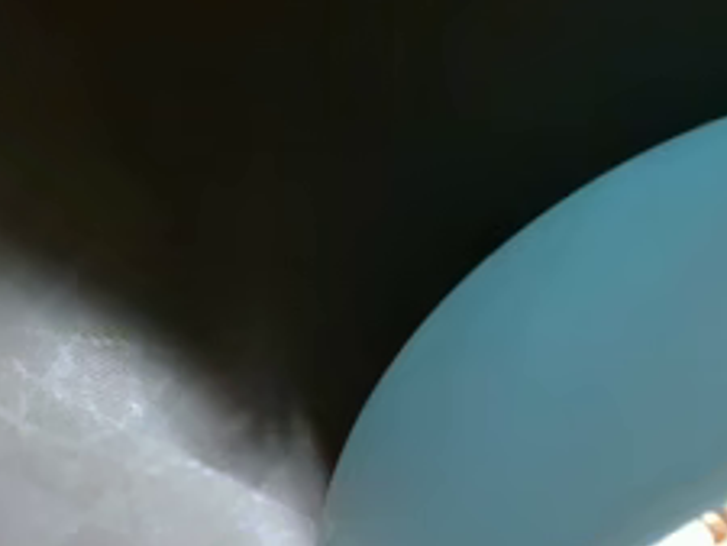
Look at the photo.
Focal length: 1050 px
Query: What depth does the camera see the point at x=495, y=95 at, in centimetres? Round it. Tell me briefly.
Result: I'd estimate 9 cm.
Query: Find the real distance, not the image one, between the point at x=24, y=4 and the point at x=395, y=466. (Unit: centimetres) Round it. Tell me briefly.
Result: I'd say 5 cm.
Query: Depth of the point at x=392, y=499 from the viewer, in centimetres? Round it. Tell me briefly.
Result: It's about 8 cm away.
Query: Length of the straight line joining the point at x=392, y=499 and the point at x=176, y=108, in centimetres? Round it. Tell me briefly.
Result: Just about 4 cm.
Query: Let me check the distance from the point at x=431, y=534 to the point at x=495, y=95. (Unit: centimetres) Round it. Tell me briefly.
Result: roughly 4 cm
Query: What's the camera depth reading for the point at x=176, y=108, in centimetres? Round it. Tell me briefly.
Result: Its depth is about 8 cm.
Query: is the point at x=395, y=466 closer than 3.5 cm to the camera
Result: no
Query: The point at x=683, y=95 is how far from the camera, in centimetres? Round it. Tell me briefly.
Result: Roughly 9 cm.
